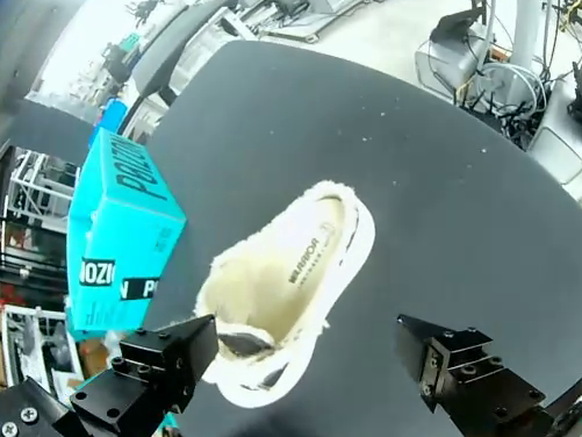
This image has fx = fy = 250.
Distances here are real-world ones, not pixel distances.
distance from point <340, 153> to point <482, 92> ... 33.7 in
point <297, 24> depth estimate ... 59.2 in
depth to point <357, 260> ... 8.9 in
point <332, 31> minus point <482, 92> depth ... 30.5 in
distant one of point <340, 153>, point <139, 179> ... Point <139, 179>
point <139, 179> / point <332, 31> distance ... 68.6 in
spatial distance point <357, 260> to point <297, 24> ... 80.0 in
